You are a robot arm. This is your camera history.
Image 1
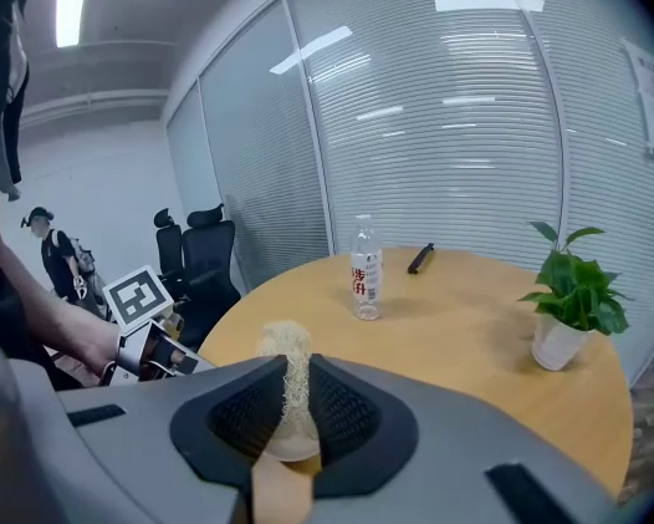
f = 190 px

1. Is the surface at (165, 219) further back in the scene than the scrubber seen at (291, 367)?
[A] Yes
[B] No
A
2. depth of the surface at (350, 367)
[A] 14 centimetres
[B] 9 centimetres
B
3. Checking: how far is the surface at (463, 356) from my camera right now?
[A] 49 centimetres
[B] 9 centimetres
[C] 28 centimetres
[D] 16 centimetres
C
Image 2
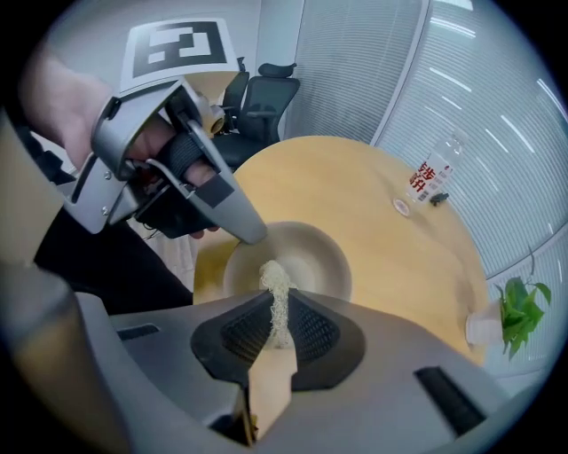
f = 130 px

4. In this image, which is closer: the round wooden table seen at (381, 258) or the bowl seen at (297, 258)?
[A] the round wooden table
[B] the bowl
B
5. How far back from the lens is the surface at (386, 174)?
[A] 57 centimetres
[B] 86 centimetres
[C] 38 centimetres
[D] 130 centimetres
C
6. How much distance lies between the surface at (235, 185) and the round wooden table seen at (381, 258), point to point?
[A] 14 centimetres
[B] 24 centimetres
B
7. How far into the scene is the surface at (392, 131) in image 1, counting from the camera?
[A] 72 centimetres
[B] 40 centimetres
A
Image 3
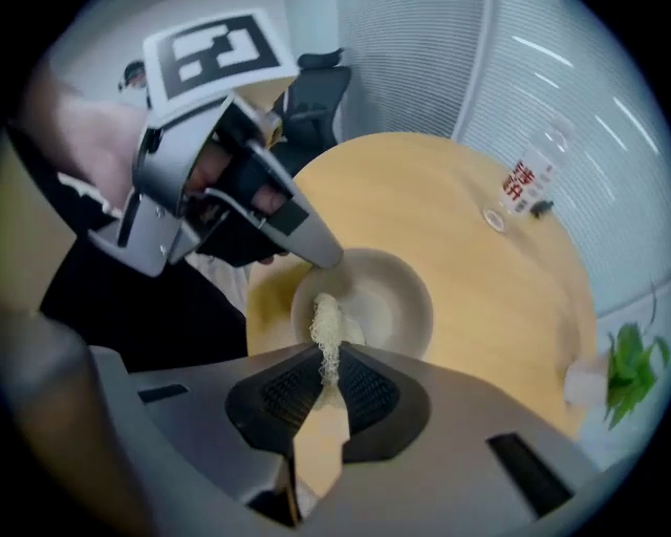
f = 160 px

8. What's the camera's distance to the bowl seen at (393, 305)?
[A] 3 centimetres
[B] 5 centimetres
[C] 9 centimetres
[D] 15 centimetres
D
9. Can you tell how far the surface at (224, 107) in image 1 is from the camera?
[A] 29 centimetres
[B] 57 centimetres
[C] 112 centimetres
C
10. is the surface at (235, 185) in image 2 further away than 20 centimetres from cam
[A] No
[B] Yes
A
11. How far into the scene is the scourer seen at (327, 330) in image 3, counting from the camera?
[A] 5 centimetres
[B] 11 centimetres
B
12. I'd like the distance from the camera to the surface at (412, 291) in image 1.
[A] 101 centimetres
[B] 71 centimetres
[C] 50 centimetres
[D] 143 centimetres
C
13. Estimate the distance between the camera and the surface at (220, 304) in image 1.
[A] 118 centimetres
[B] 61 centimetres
A
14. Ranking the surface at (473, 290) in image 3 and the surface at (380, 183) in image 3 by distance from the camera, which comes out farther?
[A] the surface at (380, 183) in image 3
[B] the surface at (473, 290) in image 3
A
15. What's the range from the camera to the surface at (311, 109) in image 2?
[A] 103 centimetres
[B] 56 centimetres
A
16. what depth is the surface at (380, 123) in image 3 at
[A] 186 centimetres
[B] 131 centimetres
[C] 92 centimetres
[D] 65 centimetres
C
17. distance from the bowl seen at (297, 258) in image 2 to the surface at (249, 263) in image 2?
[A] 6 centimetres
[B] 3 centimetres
A
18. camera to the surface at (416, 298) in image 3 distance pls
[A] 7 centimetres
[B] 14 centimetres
B
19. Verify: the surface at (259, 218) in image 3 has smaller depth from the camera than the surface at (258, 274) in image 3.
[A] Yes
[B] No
A
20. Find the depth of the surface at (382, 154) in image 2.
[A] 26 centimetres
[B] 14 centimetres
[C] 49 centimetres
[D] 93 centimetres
C
